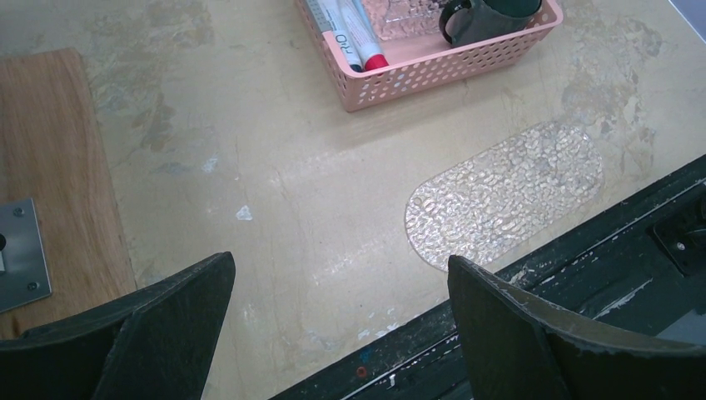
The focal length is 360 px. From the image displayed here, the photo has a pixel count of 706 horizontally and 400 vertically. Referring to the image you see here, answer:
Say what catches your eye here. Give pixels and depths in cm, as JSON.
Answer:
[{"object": "wooden board", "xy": [51, 167], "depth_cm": 36.3}]

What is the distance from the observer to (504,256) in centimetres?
41.8

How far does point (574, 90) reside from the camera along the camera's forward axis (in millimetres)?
510

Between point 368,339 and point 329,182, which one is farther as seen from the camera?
point 329,182

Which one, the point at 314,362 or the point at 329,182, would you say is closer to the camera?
the point at 314,362

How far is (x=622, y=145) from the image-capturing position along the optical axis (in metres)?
0.493

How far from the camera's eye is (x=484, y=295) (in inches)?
4.12

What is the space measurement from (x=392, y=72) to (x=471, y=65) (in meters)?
0.130

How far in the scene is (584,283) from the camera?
41.8 cm

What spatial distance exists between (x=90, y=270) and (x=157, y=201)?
0.088 meters

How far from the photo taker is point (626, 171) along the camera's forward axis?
1.575ft

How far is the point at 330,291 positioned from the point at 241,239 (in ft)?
0.358

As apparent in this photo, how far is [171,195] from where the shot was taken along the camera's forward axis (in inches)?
15.13

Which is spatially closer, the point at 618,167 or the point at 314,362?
the point at 314,362

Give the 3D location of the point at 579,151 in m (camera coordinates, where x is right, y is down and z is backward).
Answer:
(0.297, -0.067, -0.479)

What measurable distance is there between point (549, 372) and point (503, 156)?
16.75 inches

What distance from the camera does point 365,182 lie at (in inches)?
16.61

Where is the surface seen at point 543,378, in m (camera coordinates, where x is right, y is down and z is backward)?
(0.038, 0.036, -0.073)
